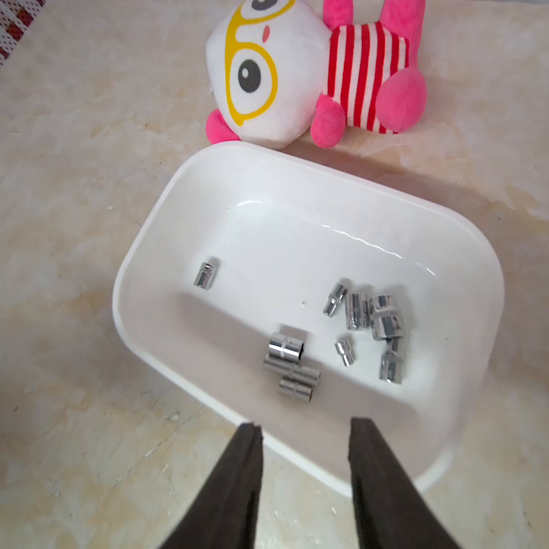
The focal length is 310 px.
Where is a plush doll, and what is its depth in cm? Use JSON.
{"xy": [300, 71], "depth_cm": 25.1}
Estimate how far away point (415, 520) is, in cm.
5.9
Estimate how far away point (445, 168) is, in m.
0.276
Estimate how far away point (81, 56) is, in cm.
44.2
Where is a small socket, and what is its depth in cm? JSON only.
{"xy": [340, 290], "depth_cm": 25.2}
